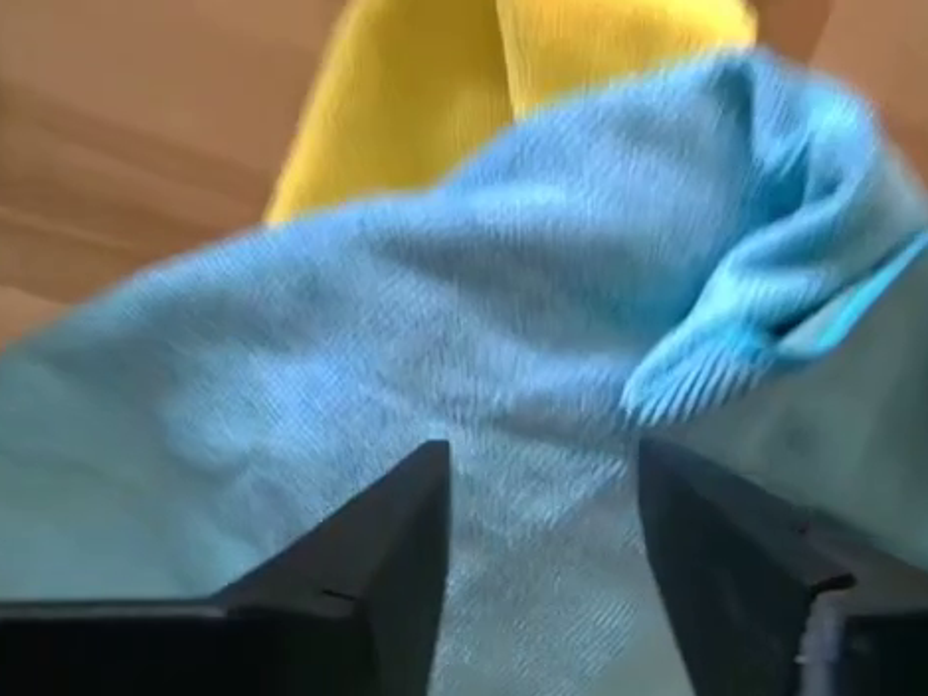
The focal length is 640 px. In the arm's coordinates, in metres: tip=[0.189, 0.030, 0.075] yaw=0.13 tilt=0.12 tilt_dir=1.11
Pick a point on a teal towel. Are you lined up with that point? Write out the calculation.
Teal towel: at (444, 356)
Spot straight below the gripper: (535, 412)
Gap right in the image ≈ -0.019 m
Gap up in the image ≈ 0.012 m
Image right, in the arm's axes = (cos(yaw), sin(yaw)) = (cos(0.13), sin(0.13)) = (0.992, 0.130)
Image up, in the arm's axes = (-sin(yaw), cos(yaw)) = (-0.130, 0.992)
Move = gap right * image right + gap up * image up = -0.019 * (0.992, 0.130) + 0.012 * (-0.130, 0.992) = (-0.020, 0.009) m
Goal = tip + move = (0.189, 0.030) + (-0.020, 0.009) = (0.169, 0.039) m
Distance to move = sqrt((-0.020)^2 + 0.009^2) = 0.022 m
Lined up (within 0.02 m)? 0.022 >= 0.02, so no
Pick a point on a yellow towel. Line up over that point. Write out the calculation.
Yellow towel: at (444, 91)
Spot straight below the gripper: (535, 412)
Gap right in the image ≈ -0.018 m
Gap up in the image ≈ 0.070 m
Image right, in the arm's axes = (cos(yaw), sin(yaw)) = (cos(0.13), sin(0.13)) = (0.992, 0.130)
Image up, in the arm's axes = (-sin(yaw), cos(yaw)) = (-0.130, 0.992)
Move = gap right * image right + gap up * image up = -0.018 * (0.992, 0.130) + 0.070 * (-0.130, 0.992) = (-0.027, 0.067) m
Goal = tip + move = (0.189, 0.030) + (-0.027, 0.067) = (0.162, 0.097) m
Distance to move = sqrt((-0.027)^2 + 0.067^2) = 0.072 m
Lined up already (within 0.02 m)? 0.072 >= 0.02, so no
